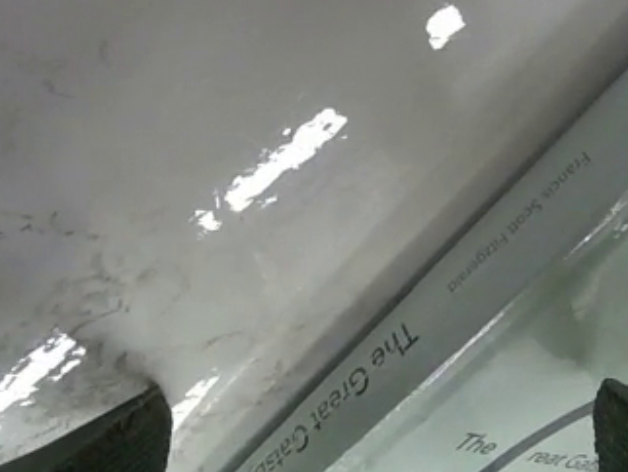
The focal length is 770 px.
The surface at x=484, y=435 and the surface at x=63, y=463 are 8.6 centimetres apart.
Going straight from the surface at x=133, y=98 to the surface at x=203, y=194 covers 1.9 centimetres.
The range from the camera to the surface at x=486, y=240 is 13.3 centimetres.
Measured from the camera, the surface at x=192, y=299 is 13.4 centimetres away.
